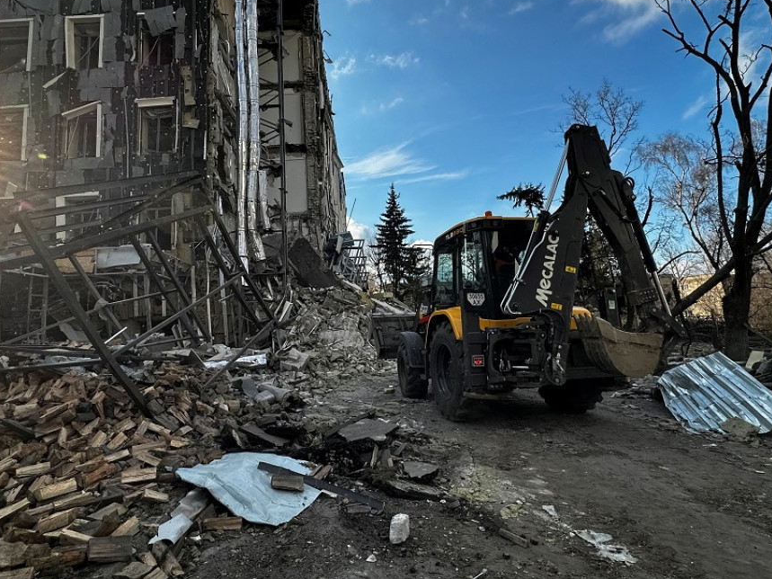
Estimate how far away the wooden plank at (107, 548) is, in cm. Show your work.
Edge pixels: (86, 552), (134, 548)
Physical size ≈ 32.9 cm
Size in pixels = √((134 - 86)² + (552 - 548)²) = 48 px
Focal length ≈ 480 px
Distance = focal length × physical size / size in pixels = 480 × 32.9 / 48 = 329.0 cm
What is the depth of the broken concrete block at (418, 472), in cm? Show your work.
Edge pixels: (401, 469), (438, 474)
Physical size ≈ 36.7 cm
Size in pixels = √((438 - 401)² + (474 - 469)²) = 37 px
Distance = focal length × physical size / size in pixels = 480 × 36.7 / 37 = 476.1 cm
